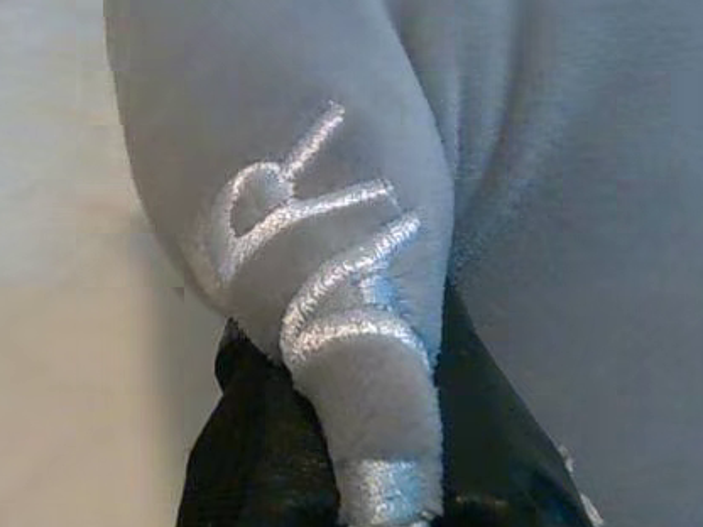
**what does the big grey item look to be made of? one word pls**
fabric

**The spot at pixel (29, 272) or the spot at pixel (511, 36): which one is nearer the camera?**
The spot at pixel (511, 36)

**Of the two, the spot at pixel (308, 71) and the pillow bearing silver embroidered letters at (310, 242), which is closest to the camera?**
The pillow bearing silver embroidered letters at (310, 242)

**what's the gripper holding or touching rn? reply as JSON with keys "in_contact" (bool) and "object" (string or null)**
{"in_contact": true, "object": "grey embroidered fabric item"}

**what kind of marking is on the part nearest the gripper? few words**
shiny silver embroidered lettering

